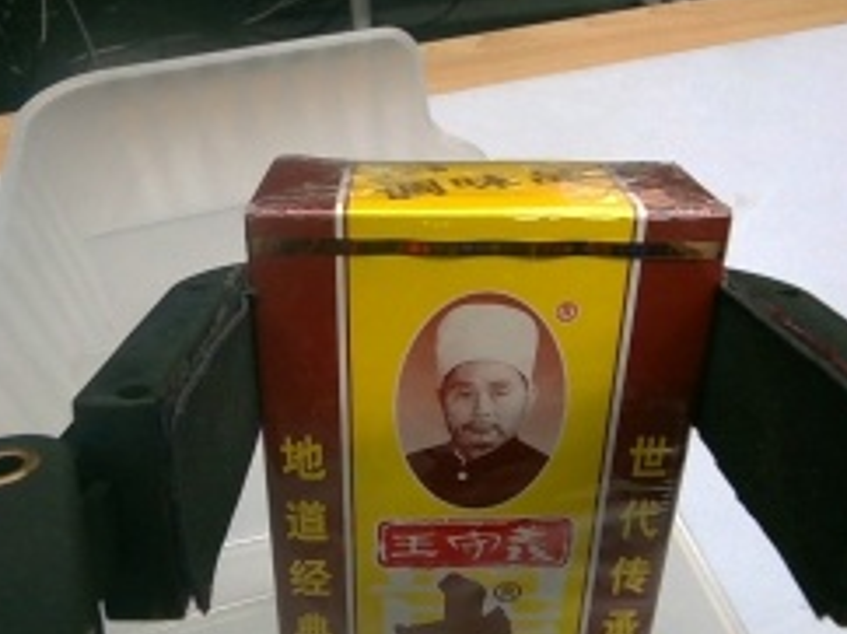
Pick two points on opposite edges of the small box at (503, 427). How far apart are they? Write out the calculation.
Actual size ≈ 5.3 cm
Opposite edges: (267, 427), (687, 427)
Apparent size = 687 - 267 = 420 px
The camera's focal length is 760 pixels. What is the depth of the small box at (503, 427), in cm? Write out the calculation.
Distance from the camera = focal length · actual size / apparent size = 760 · 5.3 / 420 = 9.6 cm
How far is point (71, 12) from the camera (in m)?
1.601
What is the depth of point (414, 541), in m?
0.100
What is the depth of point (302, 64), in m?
0.248
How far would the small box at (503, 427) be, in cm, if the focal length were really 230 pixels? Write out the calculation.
Distance from the camera = focal length · actual size / apparent size = 230 · 5.3 / 420 = 2.9 cm
